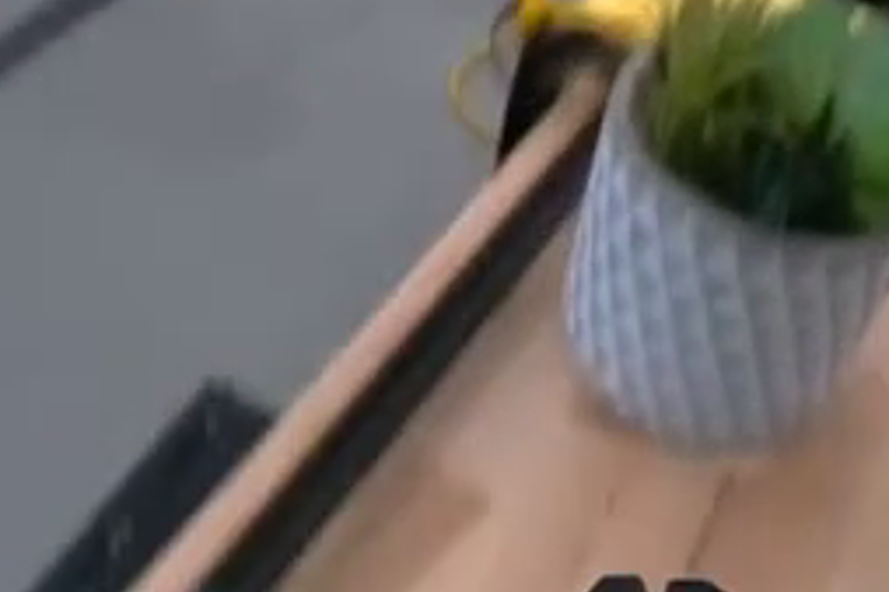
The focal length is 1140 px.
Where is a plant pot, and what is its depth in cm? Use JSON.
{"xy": [722, 310], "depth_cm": 42.1}
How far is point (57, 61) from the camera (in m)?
1.798
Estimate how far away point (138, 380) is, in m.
1.472
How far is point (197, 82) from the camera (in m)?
1.832
